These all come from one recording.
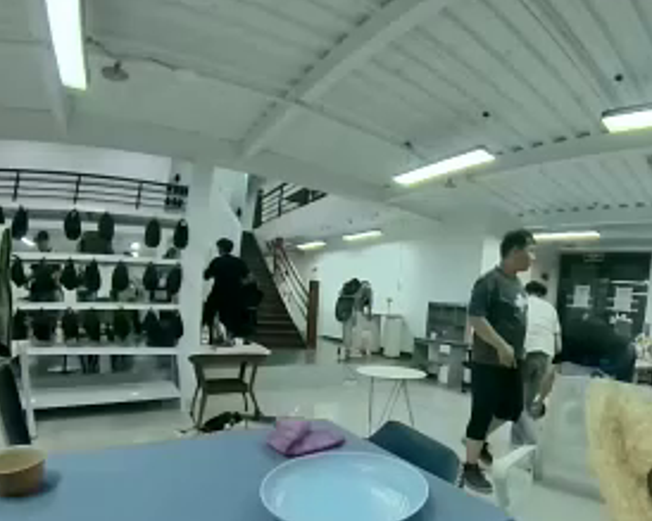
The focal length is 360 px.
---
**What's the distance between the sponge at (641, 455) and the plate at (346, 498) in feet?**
Approx. 1.5 feet.

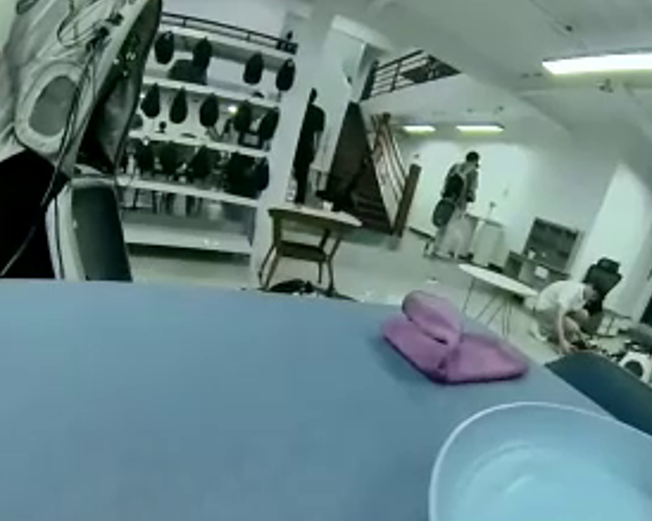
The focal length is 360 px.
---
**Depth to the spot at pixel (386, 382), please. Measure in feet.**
Approx. 0.9 feet.

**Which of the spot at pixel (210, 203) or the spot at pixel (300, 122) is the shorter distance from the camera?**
The spot at pixel (300, 122).

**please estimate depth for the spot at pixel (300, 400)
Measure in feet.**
Approx. 0.8 feet.

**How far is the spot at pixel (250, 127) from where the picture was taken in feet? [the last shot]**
Approx. 10.4 feet.

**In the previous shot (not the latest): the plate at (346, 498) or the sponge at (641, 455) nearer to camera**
The sponge.

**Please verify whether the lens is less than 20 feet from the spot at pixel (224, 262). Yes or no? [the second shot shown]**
Yes.

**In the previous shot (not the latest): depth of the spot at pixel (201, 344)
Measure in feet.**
Approx. 11.8 feet.

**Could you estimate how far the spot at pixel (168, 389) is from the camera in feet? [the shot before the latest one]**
Approx. 11.2 feet.

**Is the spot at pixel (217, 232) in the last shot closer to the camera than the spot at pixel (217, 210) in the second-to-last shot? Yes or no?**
Yes.

